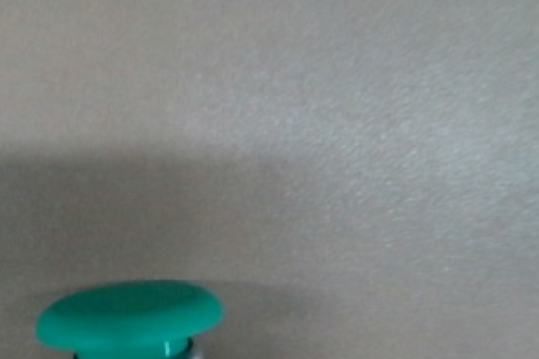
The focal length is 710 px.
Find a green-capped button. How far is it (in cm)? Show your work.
Pixel: (135, 326)
Endpoints: (37, 333), (213, 324)
Size in the image = √((213 - 37)² + (333 - 324)²) = 176 px
Real size ≈ 3.6 cm
Depth = focal length · real size / size in the image = 710 · 3.6 / 176 = 14.5 cm
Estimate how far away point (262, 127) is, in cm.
15.9
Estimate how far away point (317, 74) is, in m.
0.157
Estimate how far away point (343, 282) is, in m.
0.164
